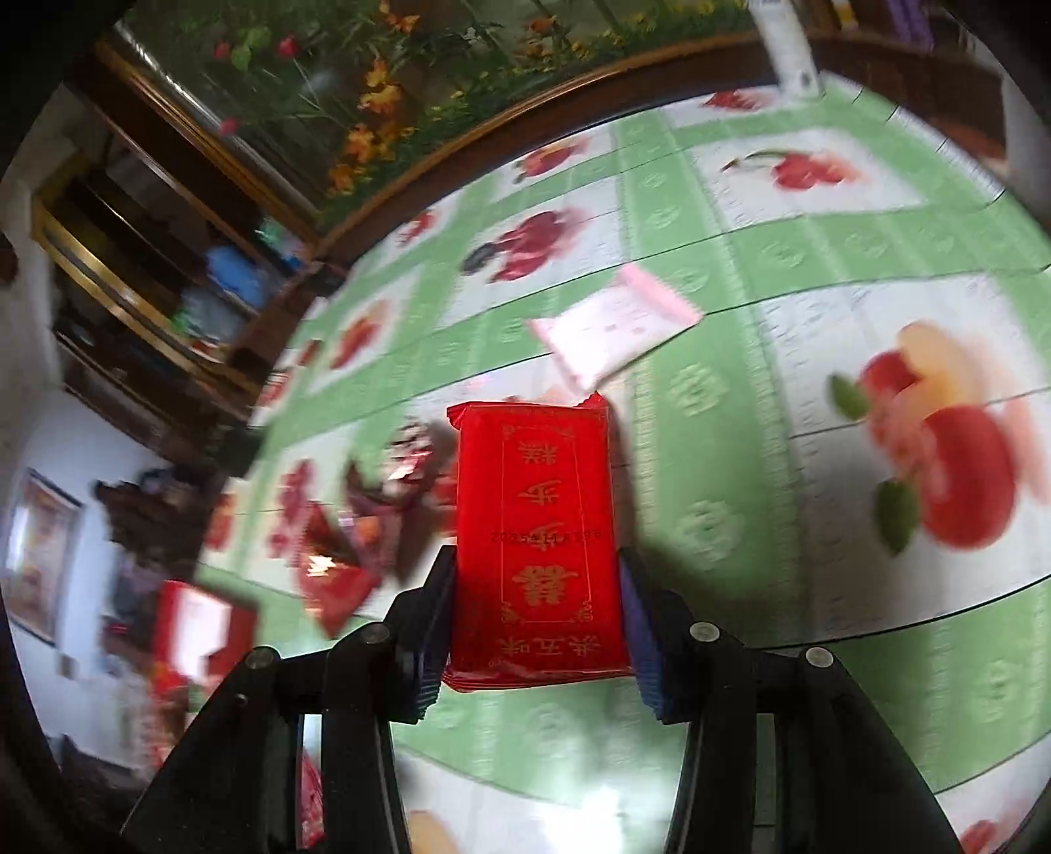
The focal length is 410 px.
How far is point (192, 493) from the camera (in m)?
2.469
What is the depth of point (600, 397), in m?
0.163
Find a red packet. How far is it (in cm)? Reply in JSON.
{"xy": [538, 591], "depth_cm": 10.7}
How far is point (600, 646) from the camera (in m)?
0.101
